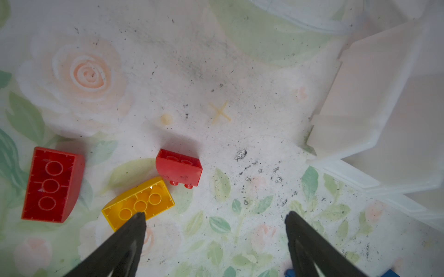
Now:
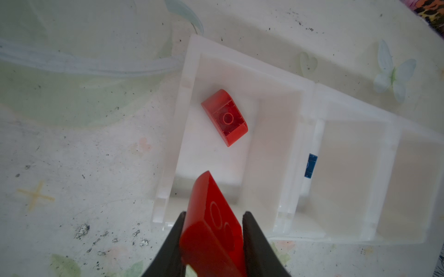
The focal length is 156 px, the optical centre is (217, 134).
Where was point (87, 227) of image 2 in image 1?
[245, 152]
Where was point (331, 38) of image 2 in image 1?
out of view
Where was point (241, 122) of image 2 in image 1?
hidden
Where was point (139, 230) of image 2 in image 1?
[278, 168]
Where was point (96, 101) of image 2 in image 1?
[281, 43]
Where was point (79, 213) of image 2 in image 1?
[243, 138]
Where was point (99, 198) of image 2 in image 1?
[260, 130]
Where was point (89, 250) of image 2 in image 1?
[241, 173]
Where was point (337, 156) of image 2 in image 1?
out of view
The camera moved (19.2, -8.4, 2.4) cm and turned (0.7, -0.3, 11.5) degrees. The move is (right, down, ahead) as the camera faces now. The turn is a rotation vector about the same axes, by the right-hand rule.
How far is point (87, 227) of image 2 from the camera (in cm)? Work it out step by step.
Match in image 1: (245, 152)
Lens distortion: small, but non-square pixels can throw off triangulation
Estimated depth: about 18.0 cm
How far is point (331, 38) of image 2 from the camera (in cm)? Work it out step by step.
Match in image 1: out of view, so can't triangulate
Estimated depth: about 24.1 cm
